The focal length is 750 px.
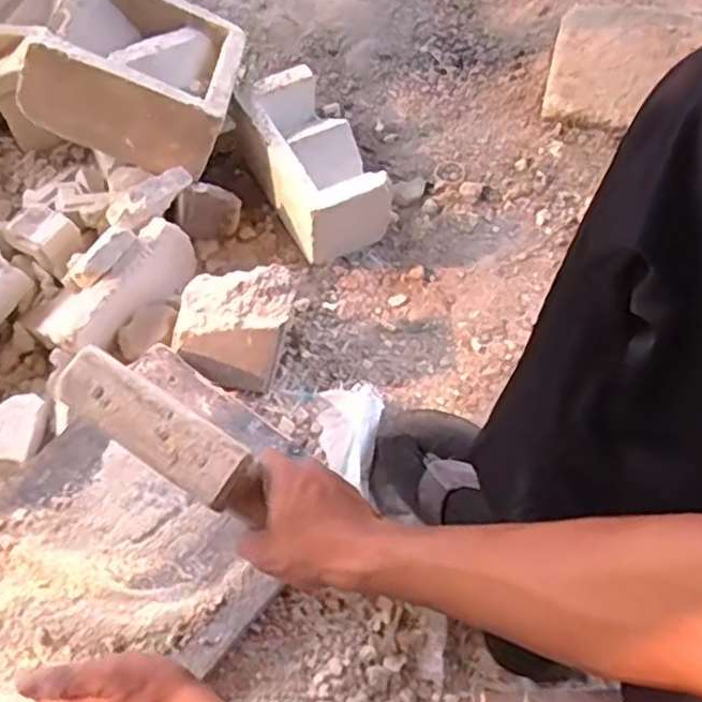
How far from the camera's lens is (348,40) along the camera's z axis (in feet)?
3.305

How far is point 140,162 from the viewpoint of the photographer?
824mm

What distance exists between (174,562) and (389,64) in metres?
0.710

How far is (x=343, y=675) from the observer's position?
613mm

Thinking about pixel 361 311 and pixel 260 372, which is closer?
pixel 260 372

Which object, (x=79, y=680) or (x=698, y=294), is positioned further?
(x=79, y=680)

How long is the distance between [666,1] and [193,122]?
28.69 inches

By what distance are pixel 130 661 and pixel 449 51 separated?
2.861 feet

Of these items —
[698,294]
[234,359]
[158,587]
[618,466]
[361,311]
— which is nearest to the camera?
[698,294]

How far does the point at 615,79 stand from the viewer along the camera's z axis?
928mm

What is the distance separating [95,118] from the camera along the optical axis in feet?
2.552

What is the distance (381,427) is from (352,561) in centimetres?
26.5

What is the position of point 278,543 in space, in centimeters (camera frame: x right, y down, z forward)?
(-5.0, 13.3, 51.4)

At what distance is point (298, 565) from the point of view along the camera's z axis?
0.509 meters

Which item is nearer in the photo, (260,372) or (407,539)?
(407,539)

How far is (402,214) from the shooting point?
2.918 ft

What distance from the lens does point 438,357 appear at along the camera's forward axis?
31.57 inches

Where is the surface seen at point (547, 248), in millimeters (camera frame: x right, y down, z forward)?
(226, -119, 865)

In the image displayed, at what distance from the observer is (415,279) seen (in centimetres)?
85.0

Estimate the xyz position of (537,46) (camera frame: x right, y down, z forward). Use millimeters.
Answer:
(249, -406, 1003)

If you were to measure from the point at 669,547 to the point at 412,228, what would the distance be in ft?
1.947

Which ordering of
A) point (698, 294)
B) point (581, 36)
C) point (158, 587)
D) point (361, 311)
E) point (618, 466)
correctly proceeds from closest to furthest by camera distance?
point (698, 294) < point (618, 466) < point (158, 587) < point (361, 311) < point (581, 36)

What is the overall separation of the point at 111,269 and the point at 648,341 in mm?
542
